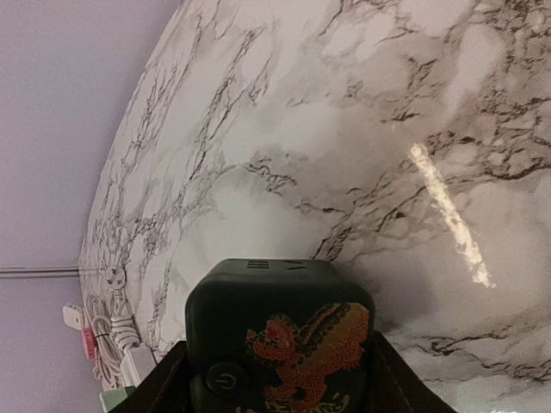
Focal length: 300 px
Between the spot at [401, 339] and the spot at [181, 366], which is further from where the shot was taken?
The farther one is the spot at [401, 339].
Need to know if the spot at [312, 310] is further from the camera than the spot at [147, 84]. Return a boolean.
False
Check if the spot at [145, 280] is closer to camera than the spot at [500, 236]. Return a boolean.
False
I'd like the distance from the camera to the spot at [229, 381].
It's roughly 0.072 m from the lens.
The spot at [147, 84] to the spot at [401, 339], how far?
Best guess: 0.377 m.
